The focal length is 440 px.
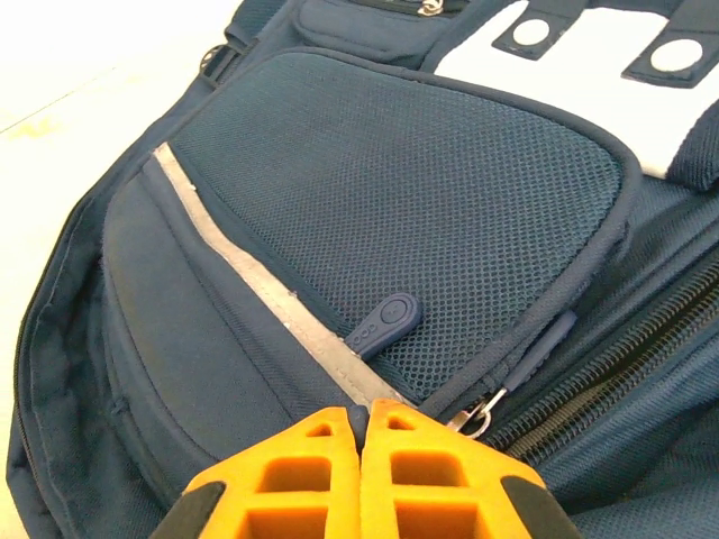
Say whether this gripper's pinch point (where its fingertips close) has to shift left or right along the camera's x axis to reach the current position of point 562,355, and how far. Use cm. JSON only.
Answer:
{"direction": "right", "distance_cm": 5.3}

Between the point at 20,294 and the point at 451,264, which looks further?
the point at 20,294

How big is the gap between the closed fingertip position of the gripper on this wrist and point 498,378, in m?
0.036

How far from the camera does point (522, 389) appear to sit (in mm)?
114

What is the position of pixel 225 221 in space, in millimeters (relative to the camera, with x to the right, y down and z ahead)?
(-49, -18, 165)

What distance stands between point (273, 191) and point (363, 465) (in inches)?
4.59

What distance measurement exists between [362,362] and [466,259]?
0.040 meters

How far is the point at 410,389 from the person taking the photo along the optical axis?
109mm

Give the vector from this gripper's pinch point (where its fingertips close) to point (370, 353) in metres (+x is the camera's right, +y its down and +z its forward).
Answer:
(0.002, -0.013, 0.020)

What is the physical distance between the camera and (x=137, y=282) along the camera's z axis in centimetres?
18.0

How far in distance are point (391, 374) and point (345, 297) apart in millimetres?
28

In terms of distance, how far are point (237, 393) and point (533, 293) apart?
9.1 centimetres

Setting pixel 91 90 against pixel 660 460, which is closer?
pixel 660 460

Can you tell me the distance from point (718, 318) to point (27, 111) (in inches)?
19.95

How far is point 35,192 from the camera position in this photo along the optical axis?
351 mm

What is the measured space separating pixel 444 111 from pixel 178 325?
0.396ft

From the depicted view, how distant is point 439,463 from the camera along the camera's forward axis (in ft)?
0.234

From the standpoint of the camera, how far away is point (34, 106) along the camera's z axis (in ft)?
1.301

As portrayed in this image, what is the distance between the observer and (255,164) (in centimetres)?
17.5

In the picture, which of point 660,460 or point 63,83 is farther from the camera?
point 63,83

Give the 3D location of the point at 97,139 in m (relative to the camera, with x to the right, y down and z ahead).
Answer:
(-0.209, -0.105, 0.354)

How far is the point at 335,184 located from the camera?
0.500 ft

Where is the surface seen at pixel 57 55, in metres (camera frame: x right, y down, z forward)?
(-0.281, -0.202, 0.412)

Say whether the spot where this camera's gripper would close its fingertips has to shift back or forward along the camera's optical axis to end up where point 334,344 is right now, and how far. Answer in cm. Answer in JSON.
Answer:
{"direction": "forward", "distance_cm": 2.7}

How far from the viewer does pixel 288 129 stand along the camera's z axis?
0.584ft
